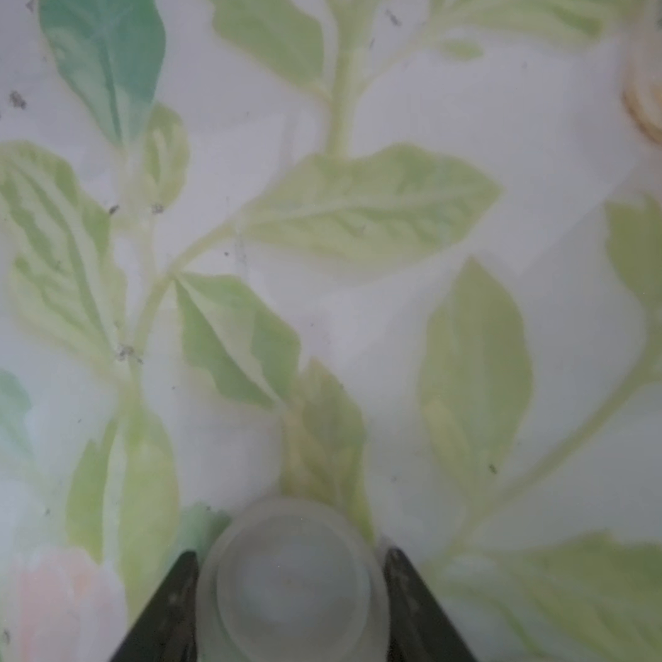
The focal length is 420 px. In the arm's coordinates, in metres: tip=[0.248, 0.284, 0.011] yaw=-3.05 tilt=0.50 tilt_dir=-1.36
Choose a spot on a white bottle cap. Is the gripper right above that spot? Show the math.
White bottle cap: pixel (289, 591)
Going straight down, the gripper lands at: (293, 567)
Offset right in the picture ≈ -0.001 m
Offset up in the picture ≈ -0.004 m
Picture right, in the arm's axes = (cos(yaw), sin(yaw)) = (cos(-3.05), sin(-3.05)) = (-0.996, -0.091)
Picture up, in the arm's axes = (-sin(yaw), cos(yaw)) = (0.091, -0.996)
Move = offset right * picture right + offset up * picture up = -0.001 * (-0.996, -0.091) + (-0.004) * (0.091, -0.996) = (0.001, 0.004) m
Target = tip + move = (0.248, 0.284) + (0.001, 0.004) = (0.249, 0.288) m
Length of the move = sqrt(0.001^2 + 0.004^2) = 0.004 m
Lined up (within 0.02 m)? 0.004 < 0.02, so yes
